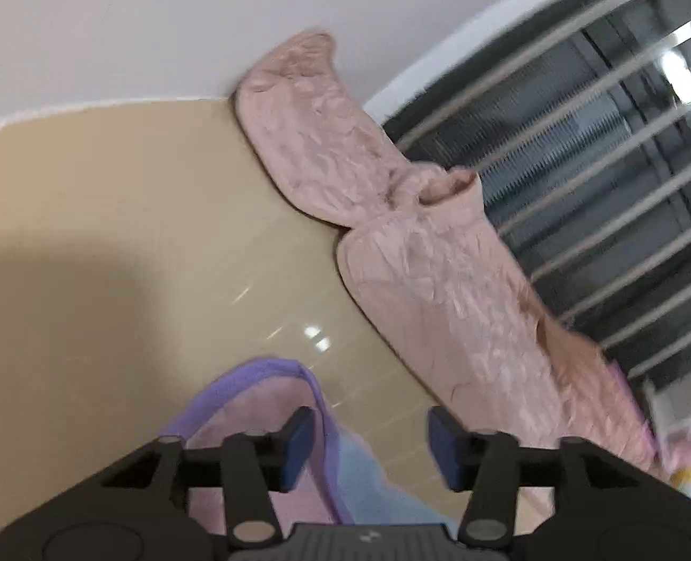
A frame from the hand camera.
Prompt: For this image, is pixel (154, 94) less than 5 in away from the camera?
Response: nope

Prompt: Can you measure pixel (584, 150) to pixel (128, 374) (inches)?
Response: 34.4

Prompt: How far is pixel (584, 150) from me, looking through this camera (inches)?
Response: 27.5

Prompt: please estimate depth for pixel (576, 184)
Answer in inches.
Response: 27.5

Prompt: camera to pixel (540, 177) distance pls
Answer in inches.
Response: 29.5

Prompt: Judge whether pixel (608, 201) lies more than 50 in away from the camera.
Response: nope

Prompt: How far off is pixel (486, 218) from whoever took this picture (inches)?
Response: 29.7

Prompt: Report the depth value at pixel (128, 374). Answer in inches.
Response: 5.2

